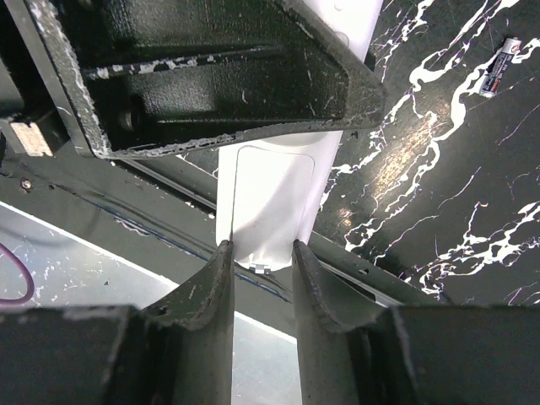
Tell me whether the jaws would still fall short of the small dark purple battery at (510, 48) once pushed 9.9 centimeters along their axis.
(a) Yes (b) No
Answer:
(a)
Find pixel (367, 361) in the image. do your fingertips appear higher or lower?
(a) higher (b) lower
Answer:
(a)
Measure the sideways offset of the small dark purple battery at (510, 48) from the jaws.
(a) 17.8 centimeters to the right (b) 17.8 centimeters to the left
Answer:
(a)
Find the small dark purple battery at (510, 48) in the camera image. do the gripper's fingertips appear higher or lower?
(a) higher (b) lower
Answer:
(b)
